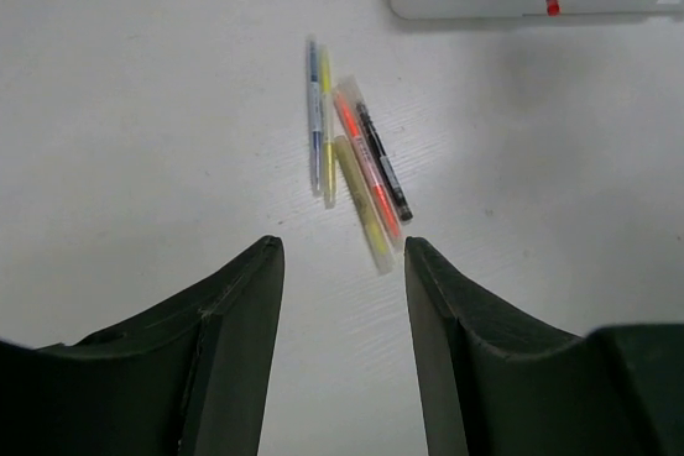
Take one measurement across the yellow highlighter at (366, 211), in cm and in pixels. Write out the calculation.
True size ~ 11.9 cm
Edges: (339, 136), (388, 271)
Size in the image = sqrt((388 - 339)**2 + (271 - 136)**2) = 144 px
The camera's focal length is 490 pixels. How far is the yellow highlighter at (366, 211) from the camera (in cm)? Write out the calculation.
Distance = focal length * true size / size in the image = 490 * 11.9 / 144 = 40.5 cm
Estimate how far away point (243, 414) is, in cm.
9.9
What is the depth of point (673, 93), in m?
0.478
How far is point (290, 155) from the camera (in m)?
0.402
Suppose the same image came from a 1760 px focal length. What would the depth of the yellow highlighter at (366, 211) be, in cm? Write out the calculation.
Distance = focal length * true size / size in the image = 1760 * 11.9 / 144 = 145.4 cm
